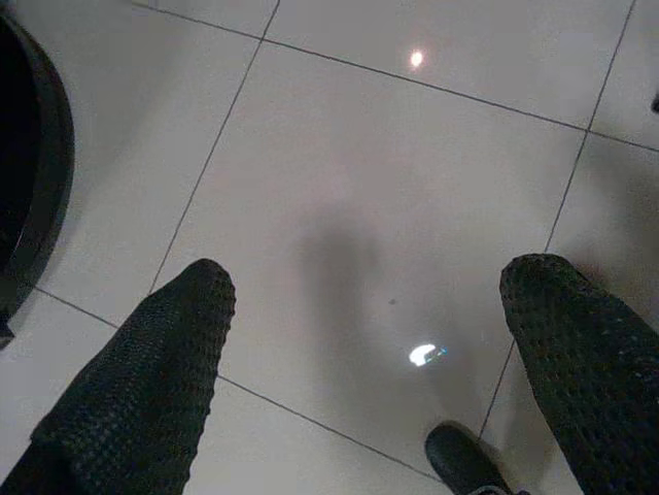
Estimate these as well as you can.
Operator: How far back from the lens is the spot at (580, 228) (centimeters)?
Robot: 59.1 centimeters
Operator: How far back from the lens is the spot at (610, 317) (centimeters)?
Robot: 6.8 centimeters
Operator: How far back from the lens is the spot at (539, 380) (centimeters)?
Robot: 8.5 centimeters
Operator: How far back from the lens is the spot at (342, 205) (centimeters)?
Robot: 64.4 centimeters
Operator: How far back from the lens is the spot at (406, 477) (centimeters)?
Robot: 56.2 centimeters
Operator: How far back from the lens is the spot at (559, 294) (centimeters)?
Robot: 7.9 centimeters
